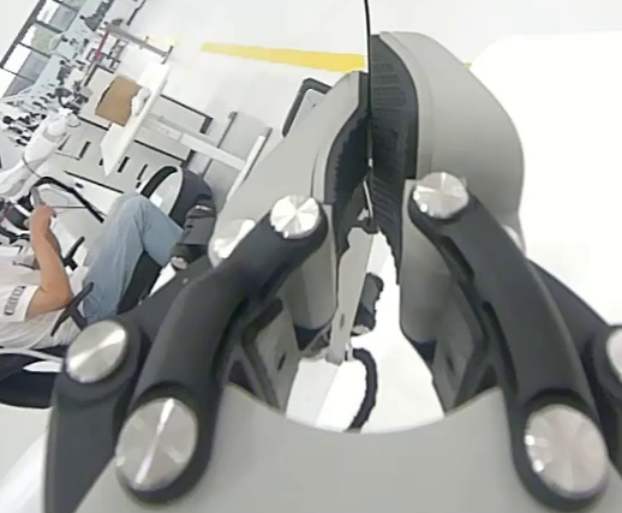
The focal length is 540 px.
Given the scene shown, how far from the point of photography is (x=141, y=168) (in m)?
3.336

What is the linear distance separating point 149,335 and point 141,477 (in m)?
0.023

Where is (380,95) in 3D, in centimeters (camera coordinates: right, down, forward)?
(1.5, -3.5, 11.1)

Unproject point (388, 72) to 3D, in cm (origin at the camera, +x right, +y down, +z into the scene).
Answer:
(1.6, -3.8, 10.7)

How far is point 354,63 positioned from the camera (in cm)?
232.2

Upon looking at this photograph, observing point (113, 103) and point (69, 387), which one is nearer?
point (69, 387)

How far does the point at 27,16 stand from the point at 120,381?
7.135m

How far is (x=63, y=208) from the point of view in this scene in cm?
276.4

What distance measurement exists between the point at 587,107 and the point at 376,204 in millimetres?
402

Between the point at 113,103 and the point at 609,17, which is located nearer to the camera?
the point at 609,17

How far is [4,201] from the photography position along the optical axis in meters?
2.562

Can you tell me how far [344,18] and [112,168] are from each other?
54.06 inches

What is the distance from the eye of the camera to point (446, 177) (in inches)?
3.56

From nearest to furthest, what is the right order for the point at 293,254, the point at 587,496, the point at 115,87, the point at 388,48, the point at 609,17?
the point at 587,496
the point at 293,254
the point at 388,48
the point at 609,17
the point at 115,87

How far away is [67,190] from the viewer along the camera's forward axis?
276.5 cm

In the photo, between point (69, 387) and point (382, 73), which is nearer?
point (69, 387)

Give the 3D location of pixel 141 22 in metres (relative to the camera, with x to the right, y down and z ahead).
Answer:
(-2.001, -2.679, 5.881)

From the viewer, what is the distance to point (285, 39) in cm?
315.6

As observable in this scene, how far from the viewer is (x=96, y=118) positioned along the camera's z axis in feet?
9.401

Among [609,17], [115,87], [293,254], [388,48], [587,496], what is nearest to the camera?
[587,496]

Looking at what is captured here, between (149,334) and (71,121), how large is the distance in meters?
2.943

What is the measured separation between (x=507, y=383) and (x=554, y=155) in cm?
43.5

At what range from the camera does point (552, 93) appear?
1.546 ft
